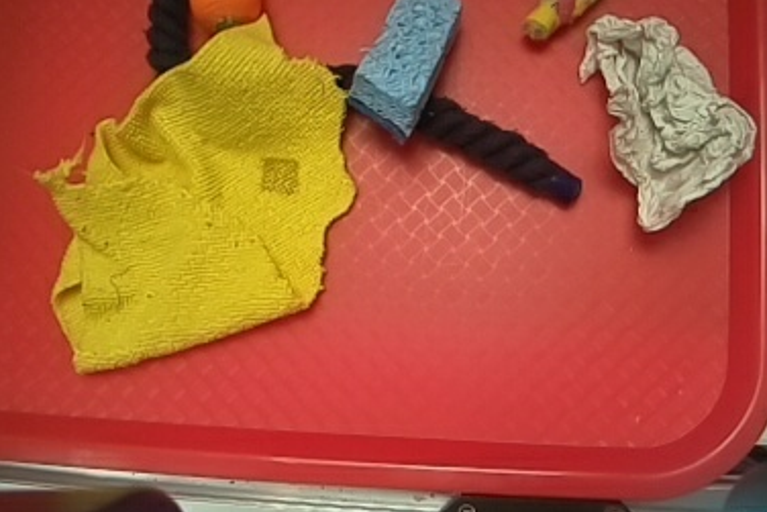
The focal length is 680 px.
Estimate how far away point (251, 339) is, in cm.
28.6
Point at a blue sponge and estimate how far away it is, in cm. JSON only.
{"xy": [406, 54], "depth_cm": 26.0}
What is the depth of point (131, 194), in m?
0.280
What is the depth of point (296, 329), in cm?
28.6
